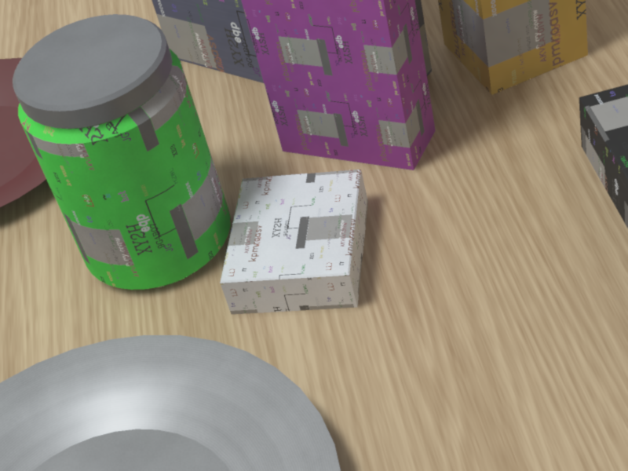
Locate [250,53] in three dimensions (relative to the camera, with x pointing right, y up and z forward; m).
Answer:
(-0.042, 0.119, 0.790)

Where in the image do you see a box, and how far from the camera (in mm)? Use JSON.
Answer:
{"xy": [296, 243], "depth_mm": 647}

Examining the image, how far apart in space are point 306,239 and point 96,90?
13.6 centimetres

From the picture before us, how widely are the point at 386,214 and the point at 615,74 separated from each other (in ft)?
0.57

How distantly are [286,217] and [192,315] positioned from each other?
74mm

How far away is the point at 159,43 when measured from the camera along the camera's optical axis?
61.7 centimetres

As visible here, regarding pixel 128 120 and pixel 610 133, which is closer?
pixel 128 120

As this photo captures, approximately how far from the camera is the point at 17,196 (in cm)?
73.8

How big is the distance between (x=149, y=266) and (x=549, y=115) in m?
0.26

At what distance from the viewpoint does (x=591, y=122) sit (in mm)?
660

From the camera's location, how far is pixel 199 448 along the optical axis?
58.8cm

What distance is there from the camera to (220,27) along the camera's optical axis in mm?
790

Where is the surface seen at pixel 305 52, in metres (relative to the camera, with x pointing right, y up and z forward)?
(-0.005, 0.103, 0.680)

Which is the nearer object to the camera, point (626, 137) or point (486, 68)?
point (626, 137)

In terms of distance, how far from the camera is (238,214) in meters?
0.67

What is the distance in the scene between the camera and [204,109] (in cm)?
79.6

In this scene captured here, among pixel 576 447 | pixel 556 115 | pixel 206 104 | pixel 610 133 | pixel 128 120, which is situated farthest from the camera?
pixel 206 104

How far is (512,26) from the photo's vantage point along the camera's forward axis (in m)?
0.72
